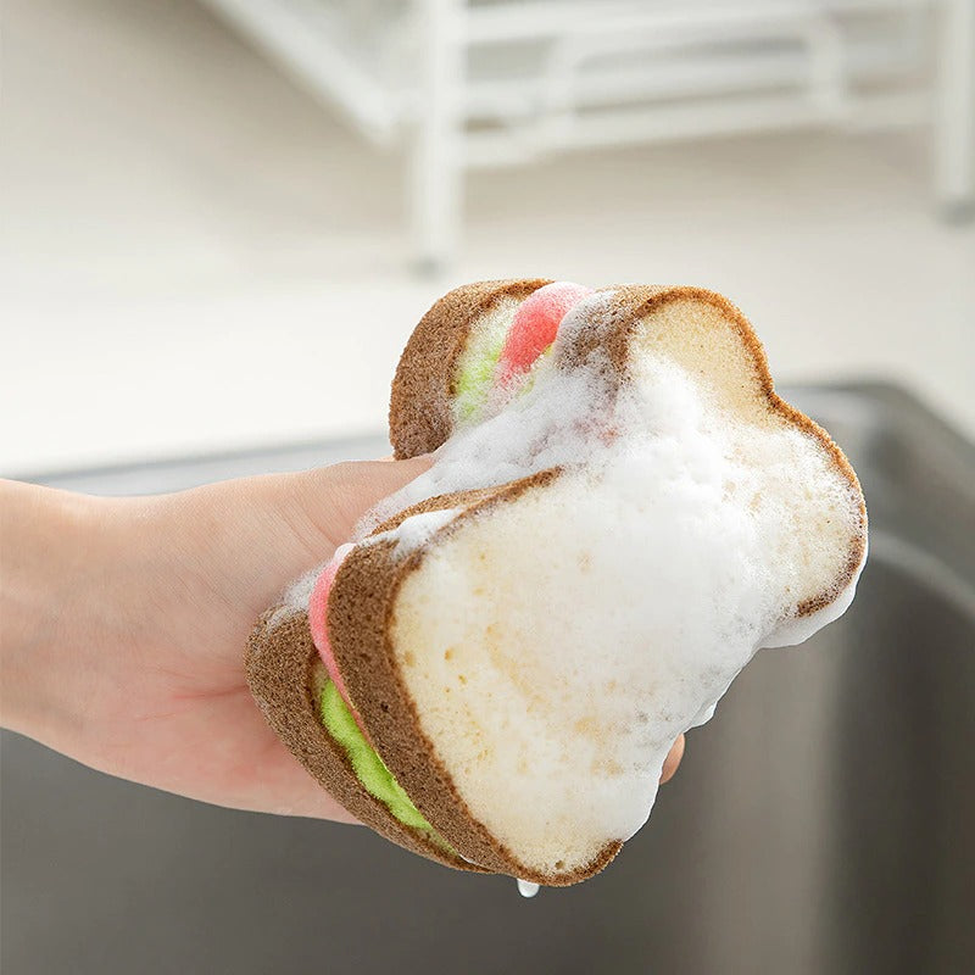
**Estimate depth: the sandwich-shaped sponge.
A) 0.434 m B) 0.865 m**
A

